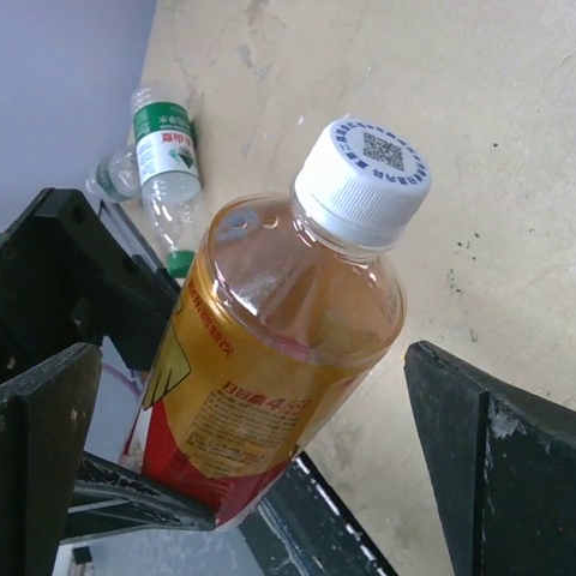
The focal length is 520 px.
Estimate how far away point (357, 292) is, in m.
0.138
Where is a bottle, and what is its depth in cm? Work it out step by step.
Location: (287, 317)
Endpoints: (195, 258), (369, 369)
Size in pixels = √((369 - 195)² + (369 - 258)²) = 206 px
Actual size ≈ 5.8 cm
Depth = focal length × actual size / size in pixels = 520 × 5.8 / 206 = 14.6 cm
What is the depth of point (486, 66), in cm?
28.9
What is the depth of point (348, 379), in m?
0.148
